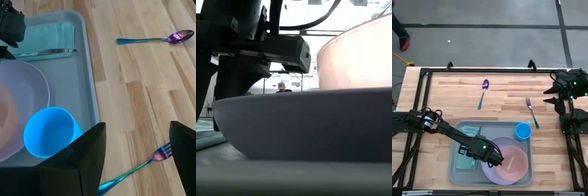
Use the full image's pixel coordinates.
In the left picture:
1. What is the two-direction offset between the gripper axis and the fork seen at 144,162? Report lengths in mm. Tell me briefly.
38 mm right and 184 mm down.
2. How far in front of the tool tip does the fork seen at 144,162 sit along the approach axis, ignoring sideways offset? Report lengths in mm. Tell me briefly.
187 mm or so.
